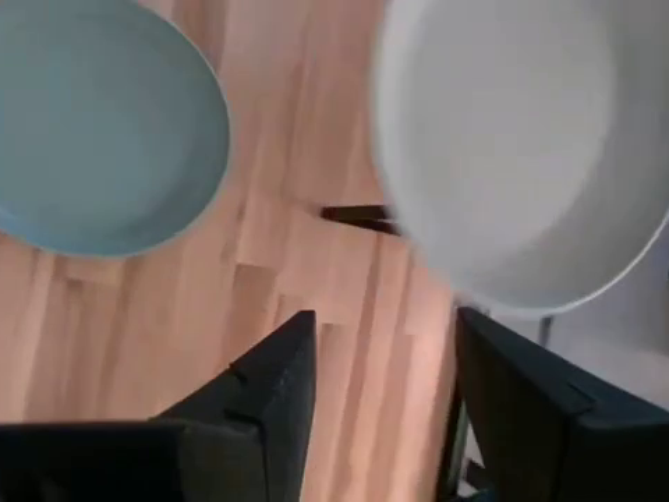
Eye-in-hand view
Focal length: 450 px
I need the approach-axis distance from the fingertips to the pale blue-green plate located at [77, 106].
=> 0.242 metres more.
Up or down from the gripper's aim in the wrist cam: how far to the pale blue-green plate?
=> You need 0.040 metres up.
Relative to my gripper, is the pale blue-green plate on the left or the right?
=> The pale blue-green plate? left.
